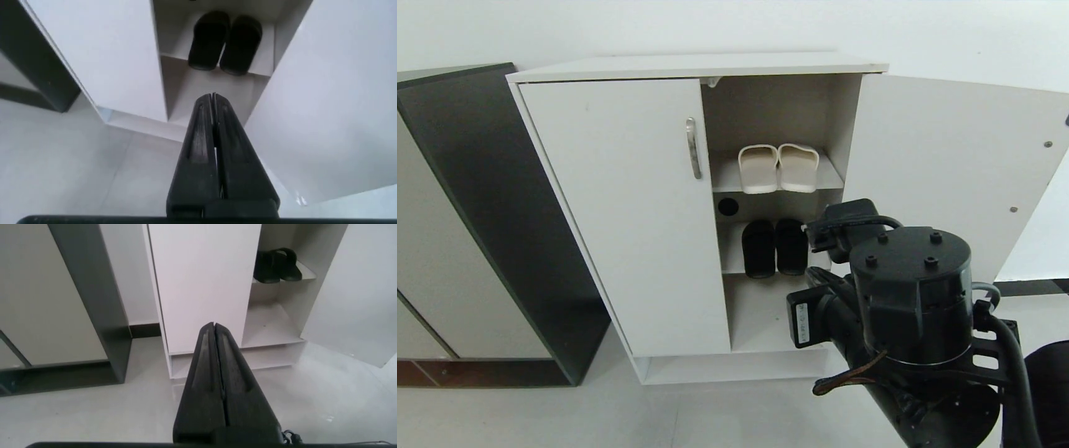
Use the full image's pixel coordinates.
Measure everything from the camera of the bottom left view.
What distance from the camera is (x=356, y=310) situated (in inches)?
23.48

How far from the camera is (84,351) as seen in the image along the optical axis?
0.65 m

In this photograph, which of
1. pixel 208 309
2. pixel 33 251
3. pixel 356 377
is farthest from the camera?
pixel 356 377

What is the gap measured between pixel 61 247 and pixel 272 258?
603 mm

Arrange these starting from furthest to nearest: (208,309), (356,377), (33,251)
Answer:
1. (356,377)
2. (208,309)
3. (33,251)

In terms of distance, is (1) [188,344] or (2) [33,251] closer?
(2) [33,251]

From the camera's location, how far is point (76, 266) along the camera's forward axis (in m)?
0.51

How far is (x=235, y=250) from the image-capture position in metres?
0.50

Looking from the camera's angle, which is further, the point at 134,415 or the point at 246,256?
the point at 134,415

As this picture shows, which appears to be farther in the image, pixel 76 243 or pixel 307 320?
pixel 307 320

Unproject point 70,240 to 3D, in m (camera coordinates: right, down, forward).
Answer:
(-0.304, -0.234, 0.485)

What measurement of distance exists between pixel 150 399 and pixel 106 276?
18.33 inches

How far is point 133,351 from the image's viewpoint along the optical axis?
90.8 centimetres

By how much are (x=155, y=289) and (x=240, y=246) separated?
240 millimetres

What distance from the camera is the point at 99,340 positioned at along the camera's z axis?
631 millimetres

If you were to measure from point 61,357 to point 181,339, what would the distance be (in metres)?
0.39

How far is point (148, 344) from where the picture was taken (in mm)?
940

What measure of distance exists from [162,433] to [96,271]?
0.55 m

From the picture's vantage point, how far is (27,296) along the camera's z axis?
506mm

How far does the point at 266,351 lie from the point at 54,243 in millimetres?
750

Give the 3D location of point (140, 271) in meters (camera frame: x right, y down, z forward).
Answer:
(-0.223, -0.261, 0.798)

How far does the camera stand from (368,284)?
548mm

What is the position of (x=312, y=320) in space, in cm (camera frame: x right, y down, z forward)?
(39.1, -6.2, 68.8)
